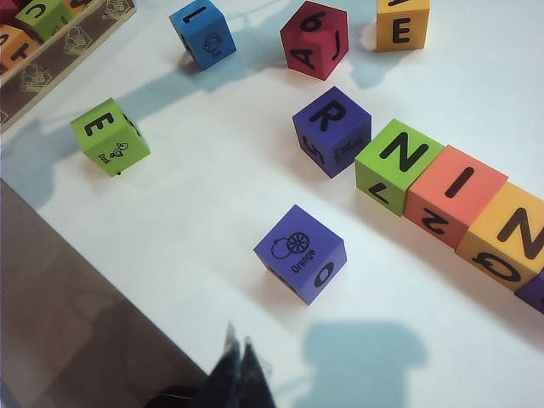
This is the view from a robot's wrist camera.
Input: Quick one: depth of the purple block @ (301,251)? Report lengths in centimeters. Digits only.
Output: 30.1
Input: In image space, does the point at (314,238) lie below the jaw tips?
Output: no
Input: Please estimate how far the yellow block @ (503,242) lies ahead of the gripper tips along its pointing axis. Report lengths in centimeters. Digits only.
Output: 15.9
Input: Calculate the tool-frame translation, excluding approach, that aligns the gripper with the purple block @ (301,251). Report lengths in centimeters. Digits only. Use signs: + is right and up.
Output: [+2.4, -10.8]
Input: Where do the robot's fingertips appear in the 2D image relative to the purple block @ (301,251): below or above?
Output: below
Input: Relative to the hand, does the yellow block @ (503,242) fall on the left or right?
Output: right
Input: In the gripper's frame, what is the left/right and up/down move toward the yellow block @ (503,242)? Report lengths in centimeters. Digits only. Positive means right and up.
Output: [+16.5, -8.5]
